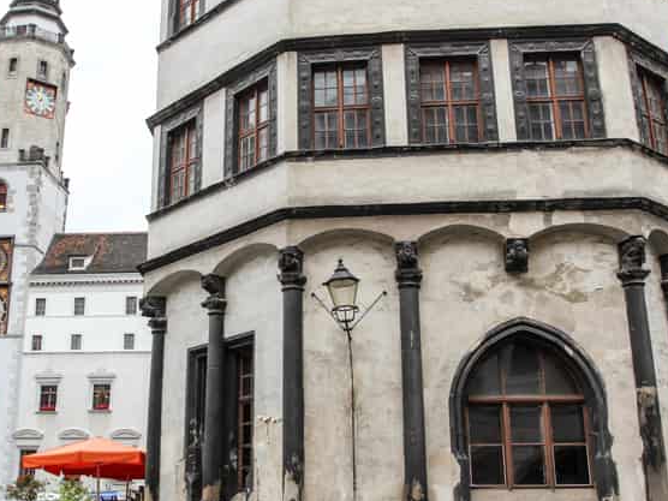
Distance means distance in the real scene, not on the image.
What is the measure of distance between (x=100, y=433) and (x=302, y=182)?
42.7 meters

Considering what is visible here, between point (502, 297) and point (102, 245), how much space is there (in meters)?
50.1

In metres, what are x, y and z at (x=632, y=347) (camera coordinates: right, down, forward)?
(4.37, 1.43, 14.54)

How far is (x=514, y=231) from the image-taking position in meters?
14.9

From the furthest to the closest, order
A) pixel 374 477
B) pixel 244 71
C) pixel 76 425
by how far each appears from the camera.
pixel 76 425
pixel 244 71
pixel 374 477

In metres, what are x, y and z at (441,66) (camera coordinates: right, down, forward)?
(1.79, -3.09, 16.17)

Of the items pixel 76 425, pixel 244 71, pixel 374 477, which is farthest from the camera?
pixel 76 425

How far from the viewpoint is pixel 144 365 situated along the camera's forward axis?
5512 cm

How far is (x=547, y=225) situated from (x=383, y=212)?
2.48m

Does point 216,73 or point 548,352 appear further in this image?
point 216,73

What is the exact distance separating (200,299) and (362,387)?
3936 millimetres

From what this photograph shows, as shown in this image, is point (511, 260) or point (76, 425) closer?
point (511, 260)

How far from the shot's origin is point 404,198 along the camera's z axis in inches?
597

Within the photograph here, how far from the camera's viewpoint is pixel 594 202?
49.1 feet

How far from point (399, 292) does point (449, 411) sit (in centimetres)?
194

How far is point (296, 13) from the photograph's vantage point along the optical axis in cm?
1642

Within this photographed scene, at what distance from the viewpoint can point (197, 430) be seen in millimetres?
16058

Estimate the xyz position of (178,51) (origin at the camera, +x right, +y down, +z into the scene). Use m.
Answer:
(-3.12, -4.00, 18.82)

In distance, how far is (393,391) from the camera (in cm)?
1439

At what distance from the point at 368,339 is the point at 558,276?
3.06 meters

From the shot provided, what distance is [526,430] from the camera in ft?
47.4

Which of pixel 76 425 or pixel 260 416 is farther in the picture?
pixel 76 425

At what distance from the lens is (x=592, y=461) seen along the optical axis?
14.2 meters
